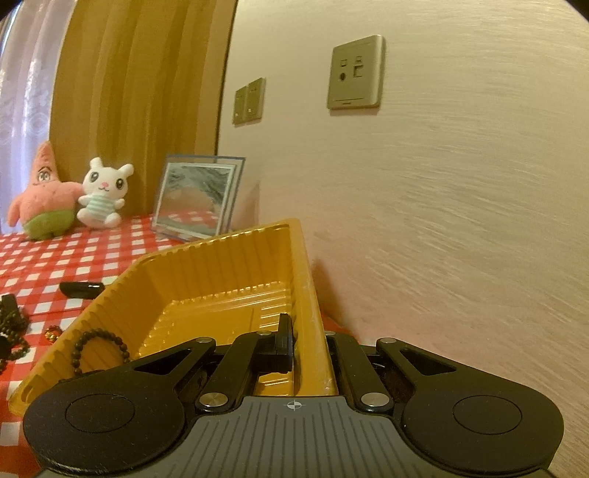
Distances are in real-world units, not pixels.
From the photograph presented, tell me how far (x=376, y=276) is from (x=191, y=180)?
396mm

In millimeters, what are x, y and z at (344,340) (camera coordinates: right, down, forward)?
(18, 31, 95)

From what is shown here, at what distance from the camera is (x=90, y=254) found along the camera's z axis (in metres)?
0.417

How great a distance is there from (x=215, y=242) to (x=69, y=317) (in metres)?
0.219

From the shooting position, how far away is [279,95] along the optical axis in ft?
1.293

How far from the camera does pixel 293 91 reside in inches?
14.00

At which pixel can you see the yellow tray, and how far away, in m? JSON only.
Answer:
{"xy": [220, 279], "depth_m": 0.297}

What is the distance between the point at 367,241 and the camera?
0.270m

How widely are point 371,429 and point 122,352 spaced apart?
0.738 ft

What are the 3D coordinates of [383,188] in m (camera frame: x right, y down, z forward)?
(0.082, -0.061, 0.243)

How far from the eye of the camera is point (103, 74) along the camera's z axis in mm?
464

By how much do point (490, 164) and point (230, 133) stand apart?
0.591m

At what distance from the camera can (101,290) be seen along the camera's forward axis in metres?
0.296

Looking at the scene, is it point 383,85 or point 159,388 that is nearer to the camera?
point 159,388

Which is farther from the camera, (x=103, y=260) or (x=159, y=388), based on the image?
(x=103, y=260)

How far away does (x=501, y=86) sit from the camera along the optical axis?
123 millimetres

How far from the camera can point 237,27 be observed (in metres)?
0.552

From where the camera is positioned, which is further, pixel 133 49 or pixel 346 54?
pixel 133 49
